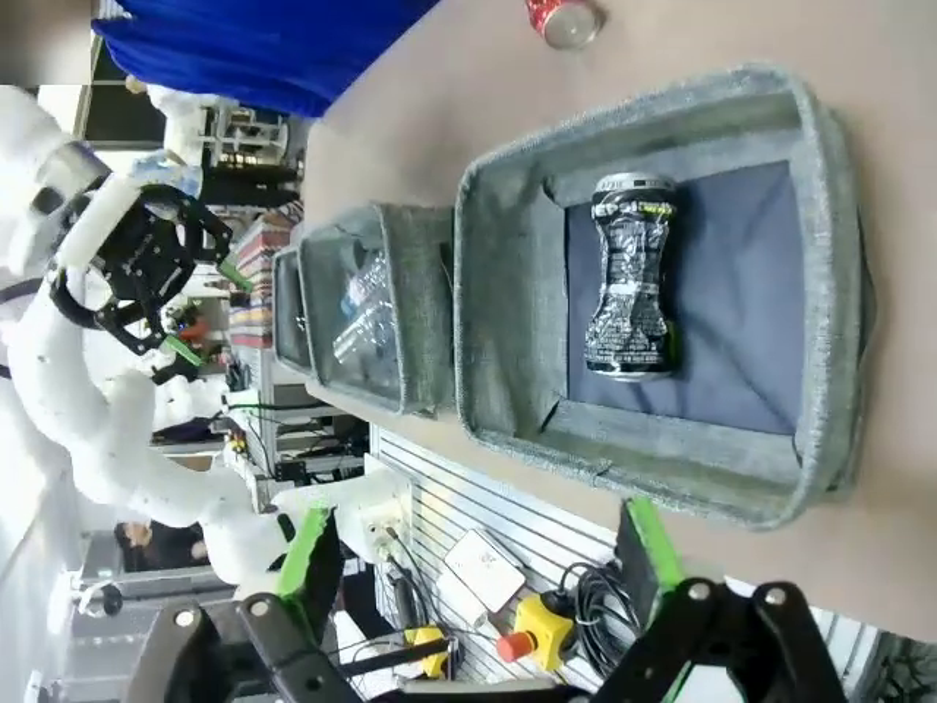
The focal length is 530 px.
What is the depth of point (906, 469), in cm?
20.6
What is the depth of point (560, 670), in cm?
64.1
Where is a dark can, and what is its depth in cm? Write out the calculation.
Position in the image: (630, 336)
Opposite edges: (631, 173), (631, 380)
Apparent size = 380 - 173 = 207 px
True size ≈ 13.8 cm
Distance = focal length × true size / apparent size = 530 × 13.8 / 207 = 35.3 cm
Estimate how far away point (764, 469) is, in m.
0.274
